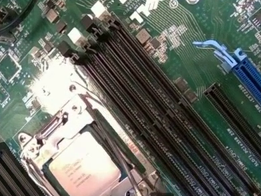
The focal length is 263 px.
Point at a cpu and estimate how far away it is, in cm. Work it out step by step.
Location: (84, 169)
Opposite edges: (66, 148), (103, 191)
Apparent span = √((103 − 66)² + (191 − 148)²) = 57 px
True span ≈ 3.8 cm
Distance = focal length × true span / apparent span = 263 × 3.8 / 57 = 17.5 cm
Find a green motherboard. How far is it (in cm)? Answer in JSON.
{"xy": [193, 31], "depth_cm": 15.2}
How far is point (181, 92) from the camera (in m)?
0.158
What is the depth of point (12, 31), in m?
0.182
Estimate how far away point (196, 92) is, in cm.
15.7
